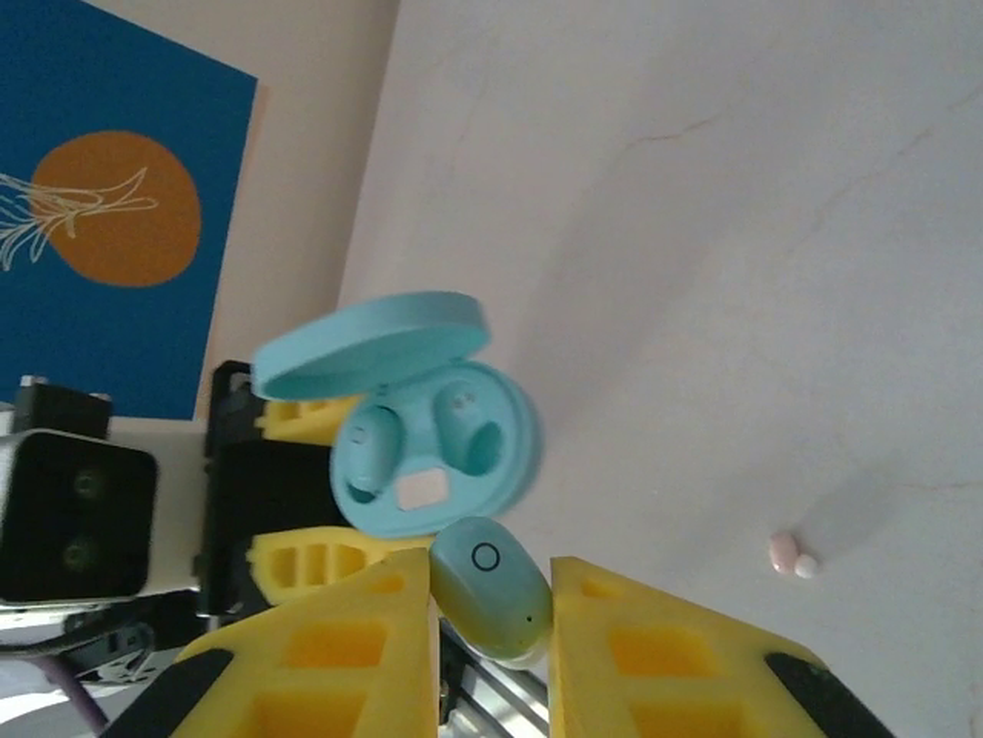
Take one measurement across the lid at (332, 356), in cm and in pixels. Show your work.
True size ~ 5.4 cm
Endpoints: (253, 382), (481, 309)
Size in pixels = sqrt((481 - 253)**2 + (382 - 309)**2) = 239 px
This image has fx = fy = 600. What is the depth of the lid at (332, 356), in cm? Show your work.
Distance = focal length * true size / size in pixels = 600 * 5.4 / 239 = 13.6 cm
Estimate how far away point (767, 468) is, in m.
0.350
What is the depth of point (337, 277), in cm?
81.1
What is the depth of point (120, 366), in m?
0.663
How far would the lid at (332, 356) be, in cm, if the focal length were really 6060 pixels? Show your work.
Distance = focal length * true size / size in pixels = 6060 * 5.4 / 239 = 136.9 cm
